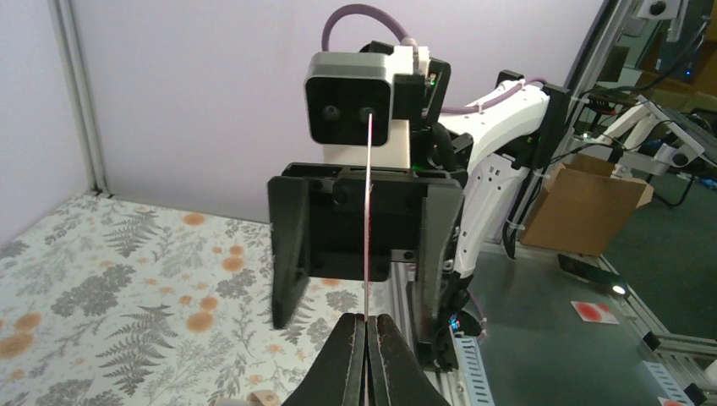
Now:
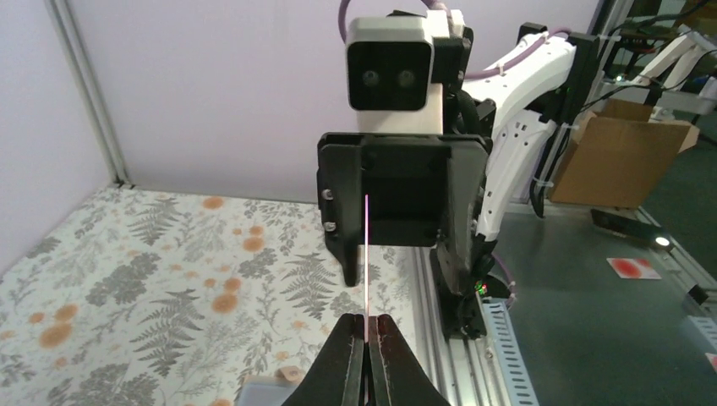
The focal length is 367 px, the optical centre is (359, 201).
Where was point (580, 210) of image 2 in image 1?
[548, 254]
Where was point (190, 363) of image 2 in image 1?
[159, 382]
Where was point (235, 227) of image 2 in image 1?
[215, 246]
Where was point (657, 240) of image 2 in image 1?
[614, 288]
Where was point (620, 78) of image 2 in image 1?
[586, 135]
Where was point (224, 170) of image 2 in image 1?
[208, 187]
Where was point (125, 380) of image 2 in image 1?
[87, 397]
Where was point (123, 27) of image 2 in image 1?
[126, 40]
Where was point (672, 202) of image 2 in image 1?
[628, 253]
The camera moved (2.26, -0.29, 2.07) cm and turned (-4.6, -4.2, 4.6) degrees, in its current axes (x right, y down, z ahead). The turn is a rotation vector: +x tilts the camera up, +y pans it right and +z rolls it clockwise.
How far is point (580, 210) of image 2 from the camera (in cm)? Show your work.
Same point in image 1: (548, 254)
Lens distortion: small
With the camera's turn undone = (548, 254) rotated by (4.6, 4.2, -4.6) degrees = (585, 209)
Disparity in x = 585 - 580 = 5 px, too small to triangulate
Depth ≈ 90.0 cm
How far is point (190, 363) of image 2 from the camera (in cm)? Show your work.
Same point in image 1: (159, 382)
Lens distortion: small
With the camera's turn undone = (159, 382) rotated by (4.6, 4.2, -4.6) degrees = (212, 354)
Disparity in x = 212 - 190 = 22 px
Pixels from centre = 212 - 359 = -147 px
Depth = (focal length × move right - pixels from centre × move ahead) / disparity = (367 × 2.26 - (-147) × 2.07) / 22 = (829.42 - (-304.29)) / 22 = 1133.71 / 22 = 51.5 cm
